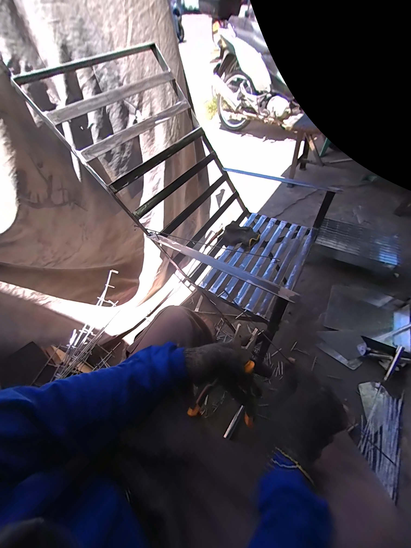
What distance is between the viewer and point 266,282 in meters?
0.40

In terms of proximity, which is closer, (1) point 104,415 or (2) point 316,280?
(1) point 104,415

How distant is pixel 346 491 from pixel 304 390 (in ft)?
0.42

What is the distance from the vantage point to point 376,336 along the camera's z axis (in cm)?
92.3

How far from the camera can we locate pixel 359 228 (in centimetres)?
104.2

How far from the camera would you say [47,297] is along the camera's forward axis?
725 mm

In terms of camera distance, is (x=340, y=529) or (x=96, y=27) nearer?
(x=340, y=529)

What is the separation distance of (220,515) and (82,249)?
0.78m

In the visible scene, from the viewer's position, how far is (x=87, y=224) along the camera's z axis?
0.66 meters

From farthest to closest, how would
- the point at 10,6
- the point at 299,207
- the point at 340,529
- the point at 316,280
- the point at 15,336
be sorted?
the point at 299,207 → the point at 316,280 → the point at 15,336 → the point at 10,6 → the point at 340,529

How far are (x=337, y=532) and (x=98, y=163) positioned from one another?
0.91 m

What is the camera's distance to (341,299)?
39.97 inches

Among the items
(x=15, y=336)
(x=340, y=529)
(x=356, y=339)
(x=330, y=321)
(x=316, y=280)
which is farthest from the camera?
(x=316, y=280)

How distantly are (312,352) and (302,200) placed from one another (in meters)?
1.14

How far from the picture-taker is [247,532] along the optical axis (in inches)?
10.30

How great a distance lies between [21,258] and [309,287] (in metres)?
1.24

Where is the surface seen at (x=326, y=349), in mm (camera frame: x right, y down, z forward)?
(538, 334, 854)

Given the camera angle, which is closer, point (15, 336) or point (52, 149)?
point (52, 149)

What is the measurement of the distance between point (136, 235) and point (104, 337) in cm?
48.3

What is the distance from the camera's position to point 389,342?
34.71 inches

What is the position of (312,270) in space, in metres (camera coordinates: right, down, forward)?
(0.627, -0.022, 1.133)

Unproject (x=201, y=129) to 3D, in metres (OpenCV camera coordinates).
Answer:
(-0.014, -0.492, 0.656)

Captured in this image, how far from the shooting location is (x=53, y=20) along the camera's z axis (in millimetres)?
436
